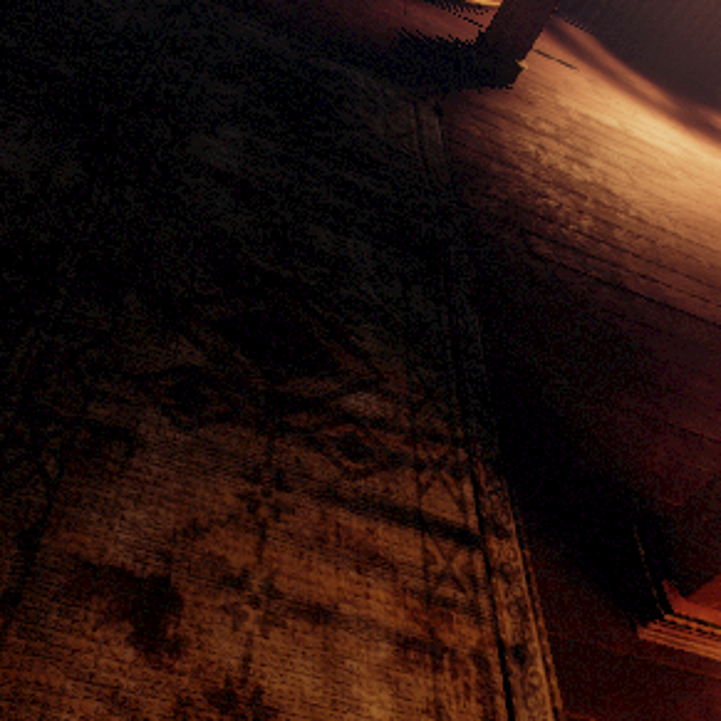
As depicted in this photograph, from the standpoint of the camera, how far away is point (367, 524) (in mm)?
2527

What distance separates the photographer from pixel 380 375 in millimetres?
3024

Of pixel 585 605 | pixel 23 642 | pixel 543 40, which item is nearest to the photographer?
pixel 23 642

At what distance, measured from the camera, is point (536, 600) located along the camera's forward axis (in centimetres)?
267

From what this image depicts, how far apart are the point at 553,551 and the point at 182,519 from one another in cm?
136

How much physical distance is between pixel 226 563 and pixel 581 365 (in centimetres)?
218

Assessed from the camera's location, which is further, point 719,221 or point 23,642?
point 719,221

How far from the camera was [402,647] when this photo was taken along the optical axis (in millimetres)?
2295

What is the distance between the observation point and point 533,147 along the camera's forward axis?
17.9ft

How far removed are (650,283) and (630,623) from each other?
8.09 ft

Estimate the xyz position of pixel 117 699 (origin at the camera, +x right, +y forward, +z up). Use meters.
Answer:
(-0.57, 1.85, -0.77)

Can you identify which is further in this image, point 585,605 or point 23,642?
point 585,605

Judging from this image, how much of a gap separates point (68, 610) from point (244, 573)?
1.58 feet

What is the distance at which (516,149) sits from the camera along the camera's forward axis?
17.4 feet

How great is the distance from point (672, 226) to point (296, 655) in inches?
176

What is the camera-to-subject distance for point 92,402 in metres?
2.35

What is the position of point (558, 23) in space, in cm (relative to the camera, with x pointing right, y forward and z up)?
(205, 822, 355)

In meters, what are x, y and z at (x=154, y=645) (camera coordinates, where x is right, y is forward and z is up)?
(-0.51, 1.97, -0.69)

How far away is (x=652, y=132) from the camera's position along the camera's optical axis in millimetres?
6928

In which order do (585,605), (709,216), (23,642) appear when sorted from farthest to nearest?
(709,216)
(585,605)
(23,642)

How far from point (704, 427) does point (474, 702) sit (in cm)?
218

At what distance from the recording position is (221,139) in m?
3.67
